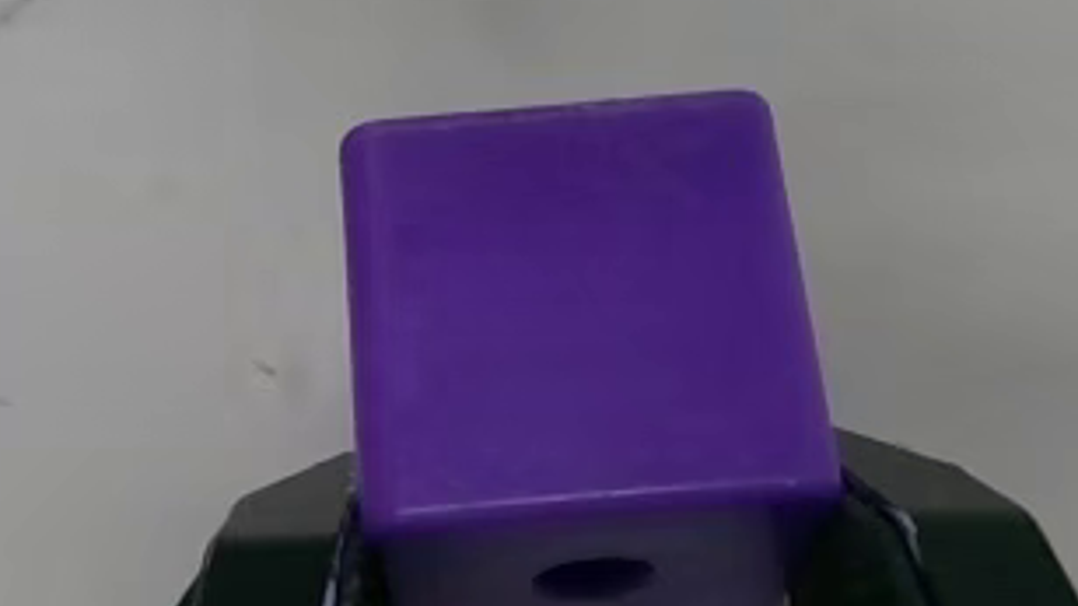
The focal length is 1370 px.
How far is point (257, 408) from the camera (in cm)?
11.2
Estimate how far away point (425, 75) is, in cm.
13.0
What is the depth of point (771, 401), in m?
0.080
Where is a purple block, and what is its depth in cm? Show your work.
Location: (593, 418)
Opposite edges: (354, 391), (815, 350)
Apparent size = √((815 - 354)² + (391 - 350)²) = 463 px
Actual size ≈ 2.8 cm
Depth = focal length · actual size / apparent size = 1370 · 2.8 / 463 = 8.3 cm
